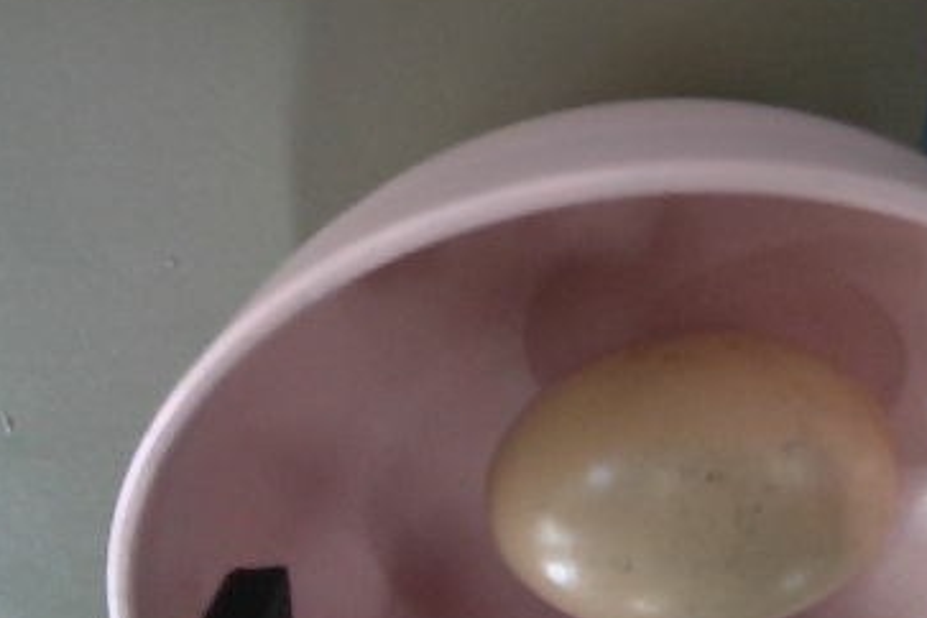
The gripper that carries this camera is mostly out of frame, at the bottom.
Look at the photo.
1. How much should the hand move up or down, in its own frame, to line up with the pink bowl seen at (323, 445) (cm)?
up: 1.6 cm
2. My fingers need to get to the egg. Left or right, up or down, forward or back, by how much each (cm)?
right: 0.9 cm, then up: 1.3 cm, then forward: 0.6 cm
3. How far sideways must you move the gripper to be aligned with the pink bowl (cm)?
left: 4.5 cm
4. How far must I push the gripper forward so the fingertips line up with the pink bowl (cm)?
1.3 cm
